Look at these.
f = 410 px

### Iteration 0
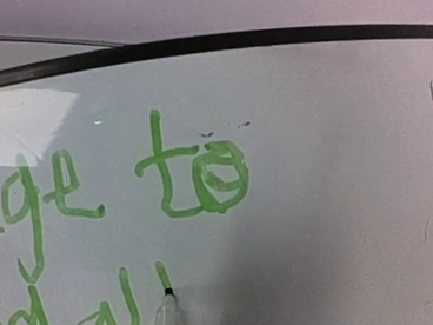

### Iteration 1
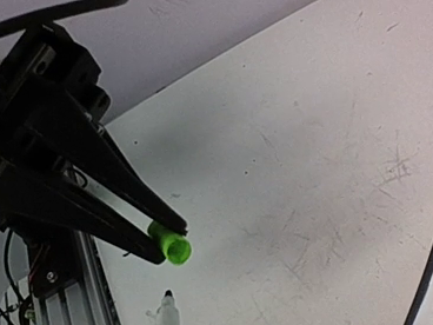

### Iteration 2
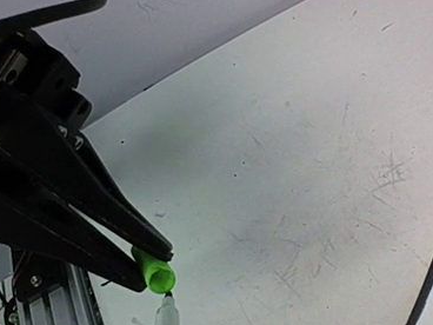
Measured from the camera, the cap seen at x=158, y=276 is 14.5 cm away.
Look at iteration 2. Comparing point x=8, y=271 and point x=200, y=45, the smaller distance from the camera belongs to point x=8, y=271.
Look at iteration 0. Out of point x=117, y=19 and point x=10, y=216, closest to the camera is point x=10, y=216.
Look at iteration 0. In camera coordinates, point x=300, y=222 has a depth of 14.2 cm.
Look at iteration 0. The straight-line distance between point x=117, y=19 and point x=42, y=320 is 54.2 cm.
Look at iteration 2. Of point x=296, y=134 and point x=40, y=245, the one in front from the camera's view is point x=40, y=245.
